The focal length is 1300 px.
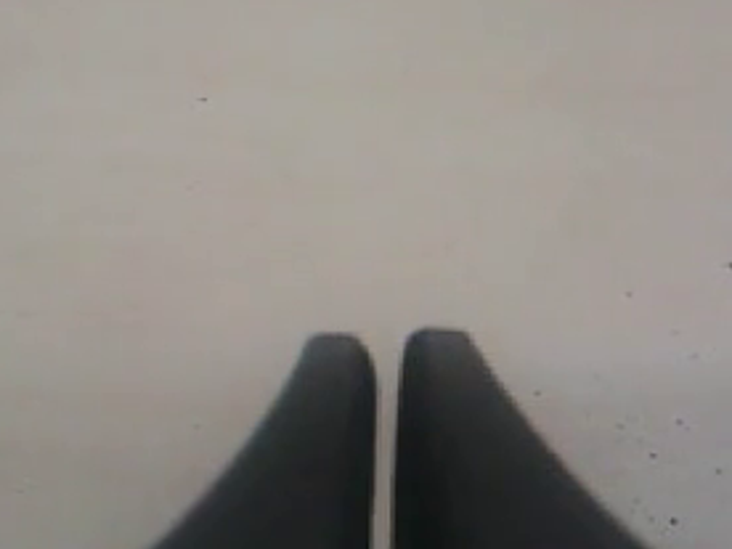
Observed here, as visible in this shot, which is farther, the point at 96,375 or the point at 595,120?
the point at 595,120

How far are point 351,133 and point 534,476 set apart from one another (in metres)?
0.404

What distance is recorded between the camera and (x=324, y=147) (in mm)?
479

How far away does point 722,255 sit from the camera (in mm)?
458

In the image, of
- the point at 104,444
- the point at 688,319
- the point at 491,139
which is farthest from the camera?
the point at 491,139

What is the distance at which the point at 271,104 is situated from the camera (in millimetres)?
497

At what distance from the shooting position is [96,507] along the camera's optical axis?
13.55 inches

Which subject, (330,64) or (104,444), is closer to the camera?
(104,444)

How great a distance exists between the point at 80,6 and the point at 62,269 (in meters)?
0.168

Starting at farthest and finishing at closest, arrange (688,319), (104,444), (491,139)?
(491,139) > (688,319) > (104,444)

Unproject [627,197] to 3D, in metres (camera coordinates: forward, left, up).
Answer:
(0.477, -0.096, 0.028)

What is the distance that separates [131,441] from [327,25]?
24.6cm

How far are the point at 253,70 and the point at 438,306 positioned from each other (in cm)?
15.0

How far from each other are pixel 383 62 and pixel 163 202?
0.433 ft

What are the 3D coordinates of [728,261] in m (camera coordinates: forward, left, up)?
(0.455, -0.126, 0.005)

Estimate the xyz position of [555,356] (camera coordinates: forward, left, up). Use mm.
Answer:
(407, -59, -25)

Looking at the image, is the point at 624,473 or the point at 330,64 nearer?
the point at 624,473

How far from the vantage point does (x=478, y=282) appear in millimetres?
430

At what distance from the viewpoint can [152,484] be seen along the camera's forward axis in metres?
0.352

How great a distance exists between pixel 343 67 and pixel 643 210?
136 mm

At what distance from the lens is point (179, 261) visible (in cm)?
42.0

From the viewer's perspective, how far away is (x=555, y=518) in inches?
3.33

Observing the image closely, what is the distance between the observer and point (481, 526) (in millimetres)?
83
